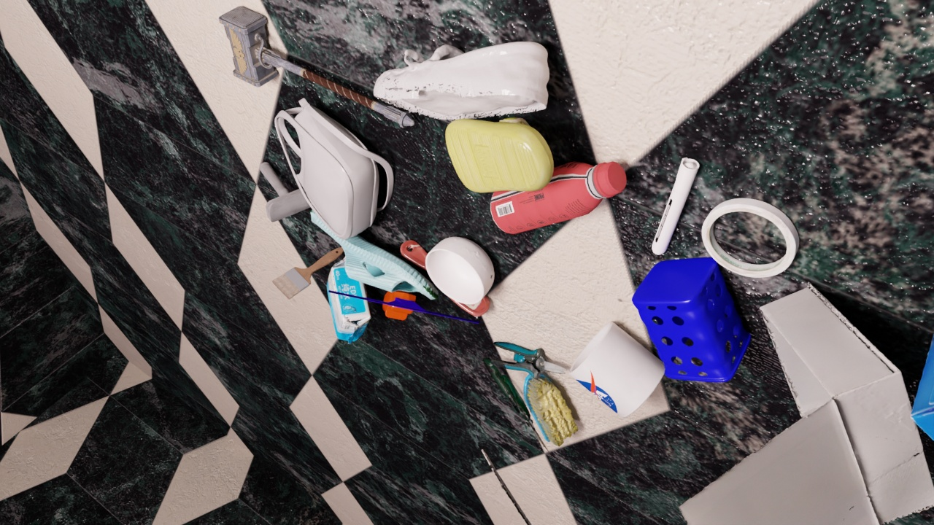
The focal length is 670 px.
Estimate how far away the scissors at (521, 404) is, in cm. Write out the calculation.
Edges: (487, 357), (549, 442)
Actual size parallel to the image plane ≈ 17.9 cm
Apparent size = √((549 − 487)² + (442 − 357)²) = 105 px
Distance from the camera = focal length × actual size ÷ apparent size = 670 × 17.9 ÷ 105 = 114.2 cm
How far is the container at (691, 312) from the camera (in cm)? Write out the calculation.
Edges: (665, 260), (720, 382)
Actual size parallel to the image plane ≈ 15.1 cm
Apparent size = √((720 − 665)² + (382 − 260)²) = 134 px
Distance from the camera = focal length × actual size ÷ apparent size = 670 × 15.1 ÷ 134 = 75.5 cm
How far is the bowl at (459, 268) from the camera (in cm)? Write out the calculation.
Edges: (433, 246), (487, 293)
Actual size parallel to the image plane ≈ 10.5 cm
Apparent size = √((487 − 433)² + (293 − 246)²) = 72 px
Distance from the camera = focal length × actual size ÷ apparent size = 670 × 10.5 ÷ 72 = 97.7 cm
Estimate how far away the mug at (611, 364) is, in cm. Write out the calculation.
Edges: (587, 345), (650, 395)
Actual size parallel to the image plane ≈ 10.9 cm
Apparent size = √((650 − 587)² + (395 − 345)²) = 80 px
Distance from the camera = focal length × actual size ÷ apparent size = 670 × 10.9 ÷ 80 = 91.3 cm
